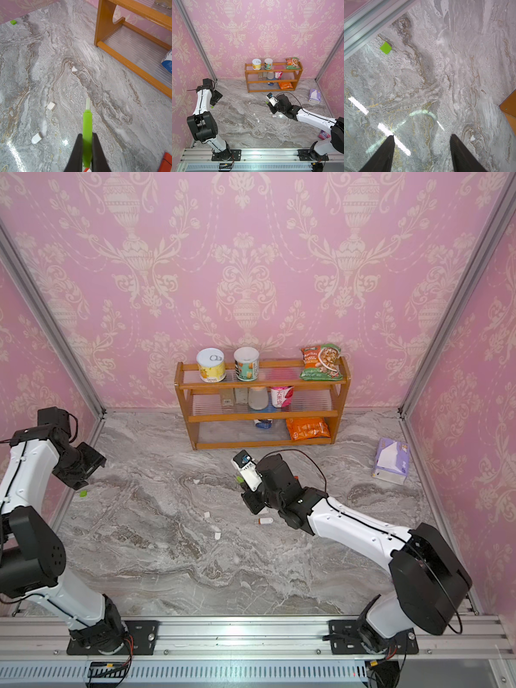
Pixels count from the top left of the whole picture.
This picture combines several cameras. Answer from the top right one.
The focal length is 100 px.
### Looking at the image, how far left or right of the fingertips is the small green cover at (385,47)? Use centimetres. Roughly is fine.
Left by 7 centimetres.

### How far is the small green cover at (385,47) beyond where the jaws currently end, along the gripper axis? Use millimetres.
Around 142 millimetres.

